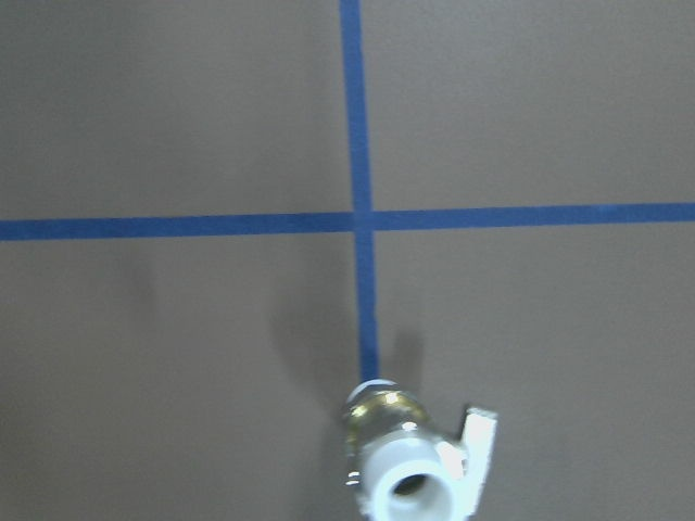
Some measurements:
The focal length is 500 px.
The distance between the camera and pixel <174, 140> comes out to 24.7 centimetres.
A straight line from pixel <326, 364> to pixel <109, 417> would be 11.3 centimetres long.
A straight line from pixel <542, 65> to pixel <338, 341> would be 17.4 centimetres long.
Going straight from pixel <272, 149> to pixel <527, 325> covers 15.9 centimetres.
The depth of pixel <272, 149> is 25.0 centimetres.
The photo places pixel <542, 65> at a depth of 25.3 centimetres.
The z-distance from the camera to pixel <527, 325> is 26.3 centimetres.
